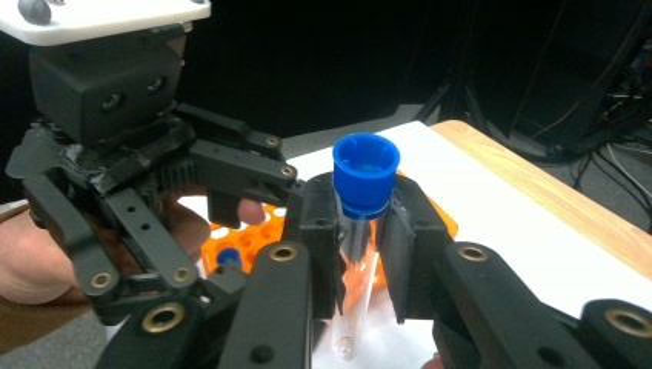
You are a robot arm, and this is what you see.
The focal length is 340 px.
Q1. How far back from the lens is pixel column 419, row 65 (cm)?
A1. 140.8 centimeters.

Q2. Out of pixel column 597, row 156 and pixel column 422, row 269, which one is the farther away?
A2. Pixel column 597, row 156.

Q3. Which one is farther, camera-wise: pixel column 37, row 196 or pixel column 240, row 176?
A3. Pixel column 240, row 176.

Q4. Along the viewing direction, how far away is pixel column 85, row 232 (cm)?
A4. 10.8 centimeters.

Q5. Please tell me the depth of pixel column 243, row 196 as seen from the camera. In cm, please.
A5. 16.3 centimeters.

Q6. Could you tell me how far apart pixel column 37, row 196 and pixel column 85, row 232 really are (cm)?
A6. 2.5 centimeters.

